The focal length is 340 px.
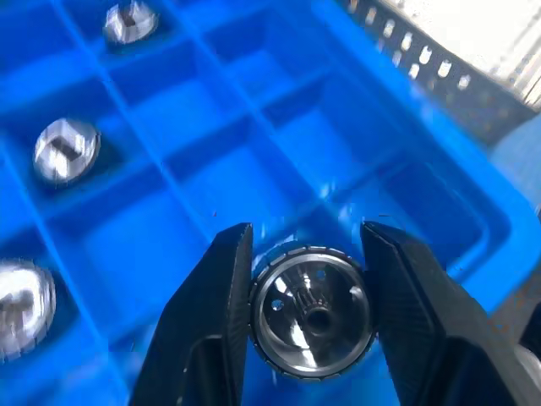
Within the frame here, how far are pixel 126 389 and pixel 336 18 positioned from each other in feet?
0.594

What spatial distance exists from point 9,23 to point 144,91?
74 millimetres

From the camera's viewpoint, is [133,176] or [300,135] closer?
[133,176]

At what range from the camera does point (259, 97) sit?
0.186 m

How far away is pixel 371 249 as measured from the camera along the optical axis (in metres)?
0.090

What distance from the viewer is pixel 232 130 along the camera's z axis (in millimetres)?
162

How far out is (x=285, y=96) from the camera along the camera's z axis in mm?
165

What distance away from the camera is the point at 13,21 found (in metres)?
0.166

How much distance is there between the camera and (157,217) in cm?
15.6

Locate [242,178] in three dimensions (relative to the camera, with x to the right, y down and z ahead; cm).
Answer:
(-1.5, -1.4, 16.9)

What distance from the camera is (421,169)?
14.5cm

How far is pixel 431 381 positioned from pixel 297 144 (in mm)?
137

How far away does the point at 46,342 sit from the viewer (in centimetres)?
12.6

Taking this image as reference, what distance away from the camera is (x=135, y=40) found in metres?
0.178

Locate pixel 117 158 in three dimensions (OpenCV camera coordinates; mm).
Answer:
(-73, -23, 157)

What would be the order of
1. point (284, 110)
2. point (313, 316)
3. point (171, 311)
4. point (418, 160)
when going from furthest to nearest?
point (284, 110) > point (418, 160) > point (313, 316) > point (171, 311)

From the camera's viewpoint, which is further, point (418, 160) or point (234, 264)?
point (418, 160)

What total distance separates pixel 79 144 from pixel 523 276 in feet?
0.619

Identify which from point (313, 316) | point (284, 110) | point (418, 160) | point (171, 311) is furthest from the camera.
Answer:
point (284, 110)

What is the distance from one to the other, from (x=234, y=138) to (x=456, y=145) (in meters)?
0.100

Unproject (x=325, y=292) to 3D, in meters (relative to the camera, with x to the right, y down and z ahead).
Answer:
(0.014, 0.022, 0.084)

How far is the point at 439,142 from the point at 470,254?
1.82 inches
